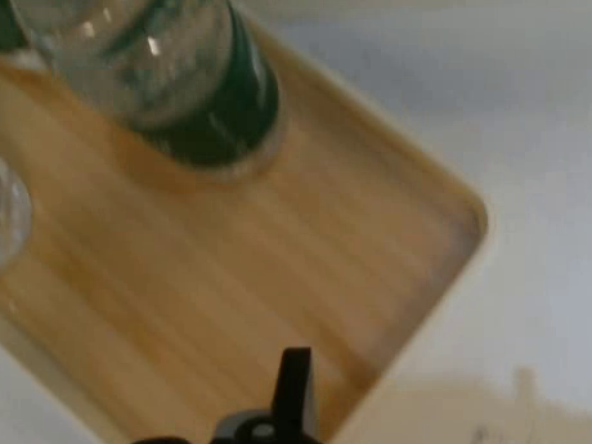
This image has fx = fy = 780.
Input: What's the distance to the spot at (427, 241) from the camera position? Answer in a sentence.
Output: Its depth is about 0.342 metres.
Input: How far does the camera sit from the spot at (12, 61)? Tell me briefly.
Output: Roughly 0.384 metres from the viewpoint.
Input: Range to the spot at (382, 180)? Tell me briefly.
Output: Estimated at 0.351 metres.
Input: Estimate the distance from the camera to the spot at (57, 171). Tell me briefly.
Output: About 0.392 metres.
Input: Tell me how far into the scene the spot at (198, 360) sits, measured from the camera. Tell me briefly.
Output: Roughly 0.360 metres from the viewpoint.
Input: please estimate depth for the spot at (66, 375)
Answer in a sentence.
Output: It's about 0.375 metres away.
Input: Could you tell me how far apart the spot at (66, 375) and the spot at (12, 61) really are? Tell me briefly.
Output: approx 0.152 metres
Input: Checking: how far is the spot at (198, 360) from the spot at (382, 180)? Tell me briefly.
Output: Around 0.118 metres, point to point.
